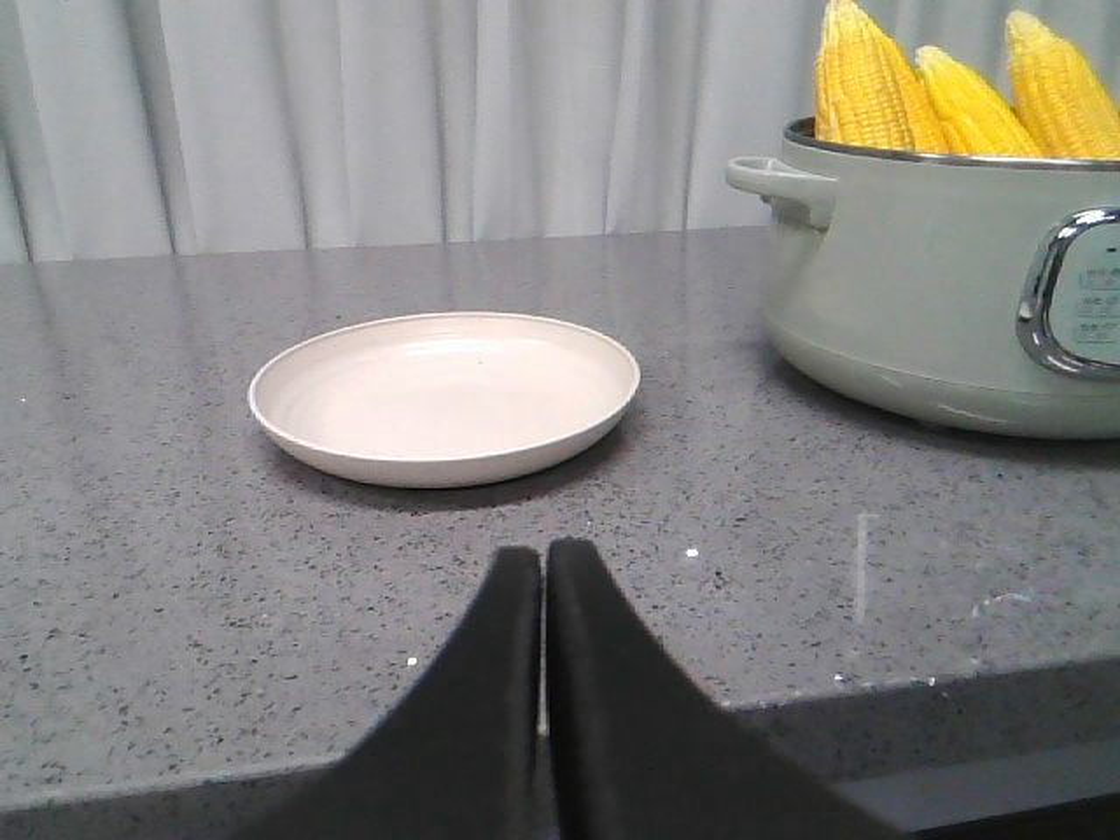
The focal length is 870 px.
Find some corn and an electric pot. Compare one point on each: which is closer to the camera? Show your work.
Corn: pixel (982, 123), depth ≈ 50.4 cm
Electric pot: pixel (942, 287), depth ≈ 39.0 cm
Comparison: 39.0 < 50.4
Closer: electric pot
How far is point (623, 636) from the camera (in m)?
0.091
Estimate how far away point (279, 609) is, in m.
0.315
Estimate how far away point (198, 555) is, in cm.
35.0
